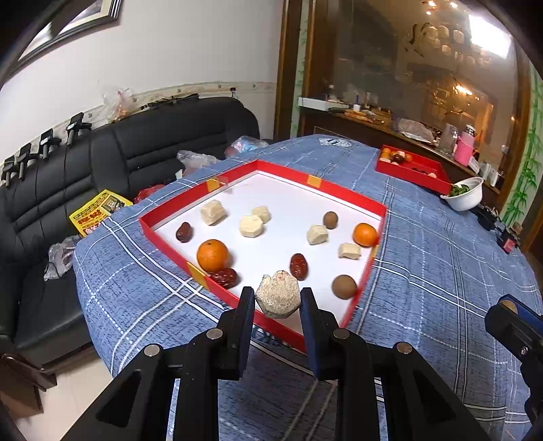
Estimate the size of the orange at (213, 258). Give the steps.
Real span ~ 3.1 cm
Opposite edges: (206, 240), (218, 270)
Span in pixels = sqrt((218 - 206)**2 + (270 - 240)**2) = 32 px
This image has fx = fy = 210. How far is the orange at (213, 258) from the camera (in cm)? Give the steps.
Distance from the camera = focal length * real span / span in pixels = 210 * 3.1 / 32 = 20.3 cm
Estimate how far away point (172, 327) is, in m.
0.156
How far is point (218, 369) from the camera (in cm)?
6.5
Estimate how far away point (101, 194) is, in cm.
68.1
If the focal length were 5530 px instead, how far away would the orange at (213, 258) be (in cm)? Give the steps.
Distance from the camera = focal length * real span / span in pixels = 5530 * 3.1 / 32 = 535.7 cm
